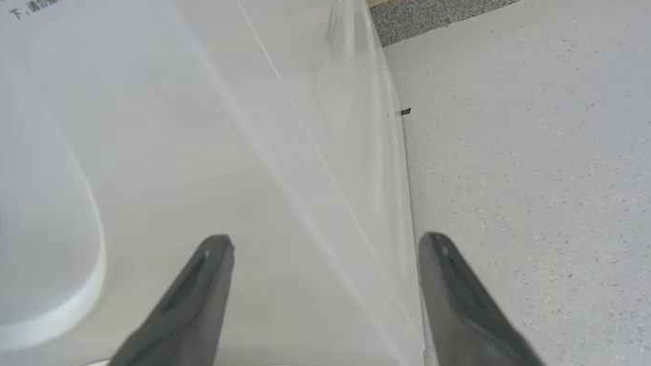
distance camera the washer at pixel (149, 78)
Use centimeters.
It's about 18.1 centimeters away.
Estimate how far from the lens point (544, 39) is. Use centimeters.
75.6 centimeters from the camera.
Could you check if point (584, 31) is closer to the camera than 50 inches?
yes
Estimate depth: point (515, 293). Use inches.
Somewhere near 19.8 inches.
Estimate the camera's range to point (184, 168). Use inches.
The camera is 8.5 inches from point (184, 168).
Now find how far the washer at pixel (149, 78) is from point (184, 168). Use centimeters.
The distance is about 4.9 centimeters.
